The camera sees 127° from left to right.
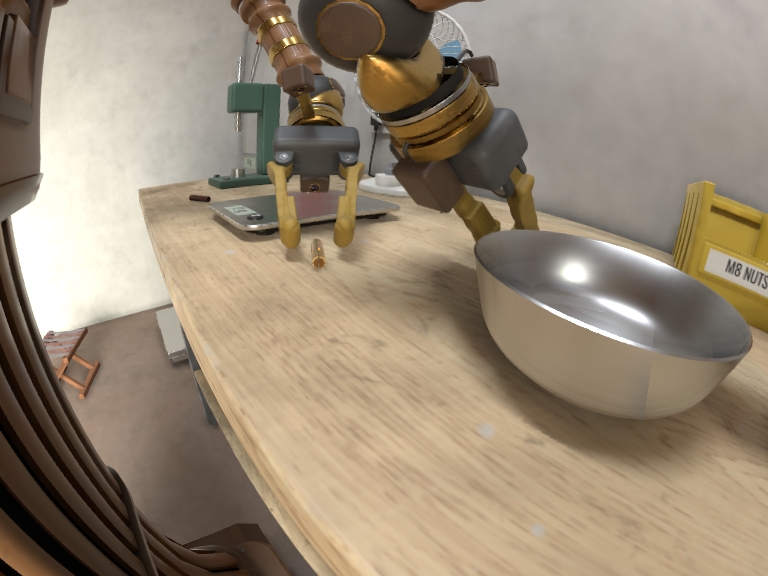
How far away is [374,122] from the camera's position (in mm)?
894

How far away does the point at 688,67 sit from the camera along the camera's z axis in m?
0.331

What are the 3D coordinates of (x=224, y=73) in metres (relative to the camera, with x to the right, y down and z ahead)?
(-0.891, -1.198, 1.526)

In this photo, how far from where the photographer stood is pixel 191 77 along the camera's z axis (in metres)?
1.416

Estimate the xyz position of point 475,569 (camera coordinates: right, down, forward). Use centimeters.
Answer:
(2.6, 7.9, 7.1)

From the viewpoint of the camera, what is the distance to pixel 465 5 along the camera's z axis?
61.0 centimetres

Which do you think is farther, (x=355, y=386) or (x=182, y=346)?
(x=182, y=346)

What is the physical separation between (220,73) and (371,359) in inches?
80.06

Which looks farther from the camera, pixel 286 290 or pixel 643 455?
pixel 286 290

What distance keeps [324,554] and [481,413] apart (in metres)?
0.083

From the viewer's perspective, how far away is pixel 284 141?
0.994 feet

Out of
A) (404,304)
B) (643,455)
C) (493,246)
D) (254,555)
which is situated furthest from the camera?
(254,555)

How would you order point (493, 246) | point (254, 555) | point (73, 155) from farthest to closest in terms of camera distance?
1. point (73, 155)
2. point (254, 555)
3. point (493, 246)

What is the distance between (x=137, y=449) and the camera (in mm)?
864

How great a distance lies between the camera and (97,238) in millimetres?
1382

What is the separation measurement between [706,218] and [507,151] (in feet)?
0.844

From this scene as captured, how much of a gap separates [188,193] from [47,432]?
1.945ft

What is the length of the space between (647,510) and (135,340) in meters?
1.914

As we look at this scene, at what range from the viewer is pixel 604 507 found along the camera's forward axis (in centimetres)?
8.5

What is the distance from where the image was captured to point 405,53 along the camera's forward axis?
145mm

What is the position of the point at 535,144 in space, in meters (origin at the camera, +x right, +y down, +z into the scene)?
(0.306, -0.290, 0.610)

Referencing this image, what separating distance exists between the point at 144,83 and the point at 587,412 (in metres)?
2.069

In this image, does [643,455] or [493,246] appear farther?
[493,246]
